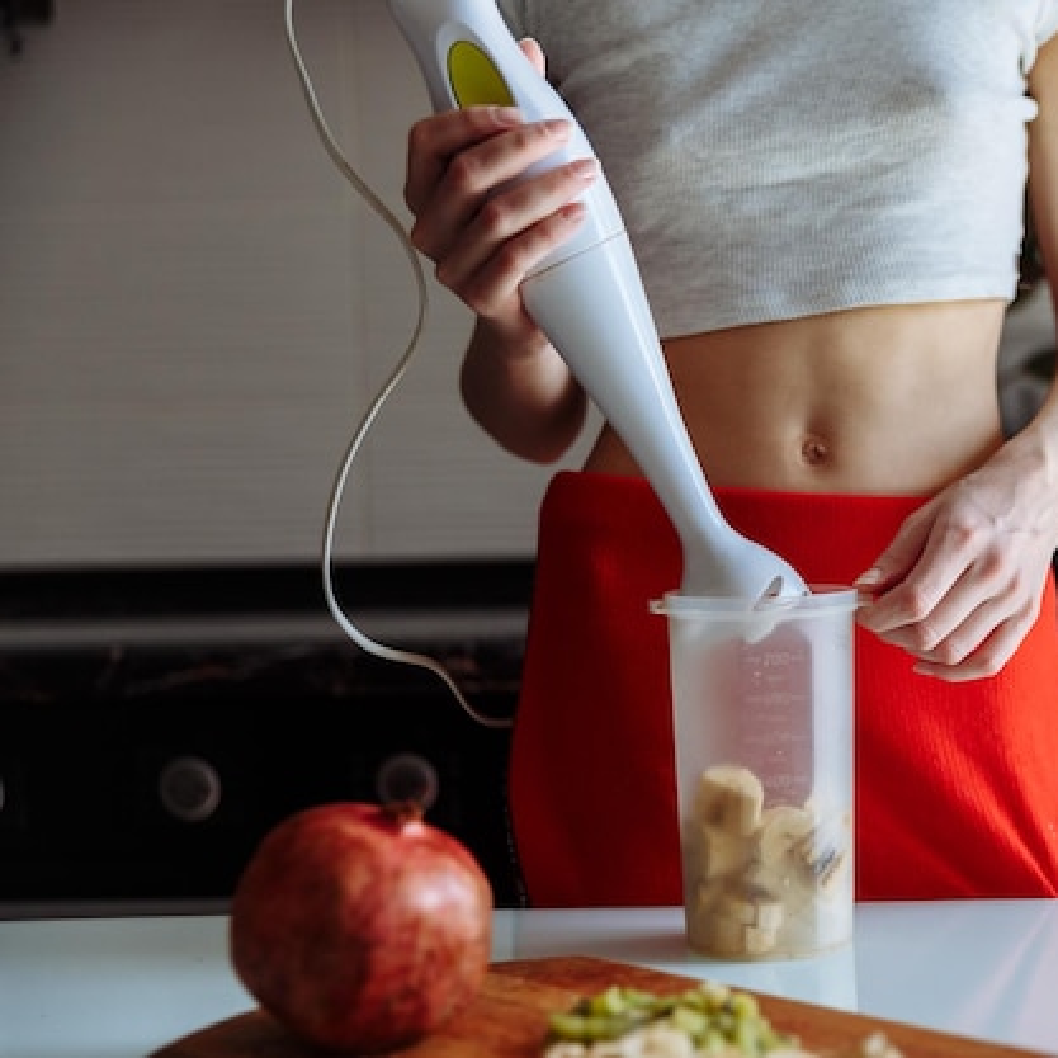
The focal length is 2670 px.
what is distance of the red skirt to the camera
(in m) Round it.
1.4 m

Checking: how far is the pomegranate at (x=361, y=927) from the red skirt at (x=909, y=726)? (in m) Round it.
0.4 m

Camera distance of the pomegranate? (in m) Round it.
1.1 m

What is the distance between the camera and the point at (x=995, y=150)? (in m) Round it.
1.5 m

The point at (x=995, y=150) and the point at (x=102, y=818): distance? (in m) Round it.
0.9 m

Calculate the distance from the point at (x=861, y=356) to the point at (x=759, y=211). (in m) Round it.
0.1 m

